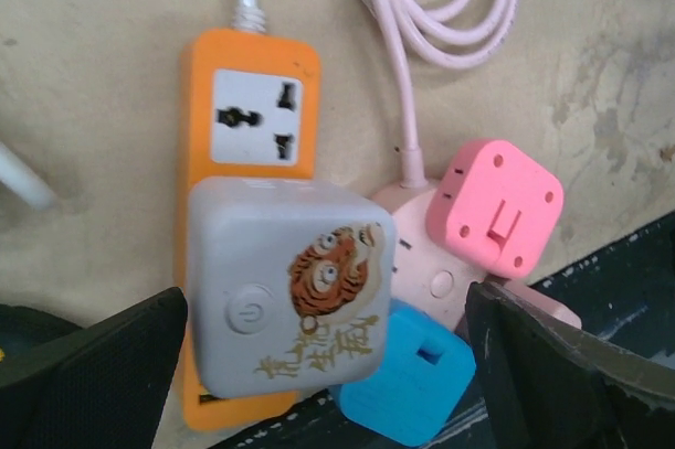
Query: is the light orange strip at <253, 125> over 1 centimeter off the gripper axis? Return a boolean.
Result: True
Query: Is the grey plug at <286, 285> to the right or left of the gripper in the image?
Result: left
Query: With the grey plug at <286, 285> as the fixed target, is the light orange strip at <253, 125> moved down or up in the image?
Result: down
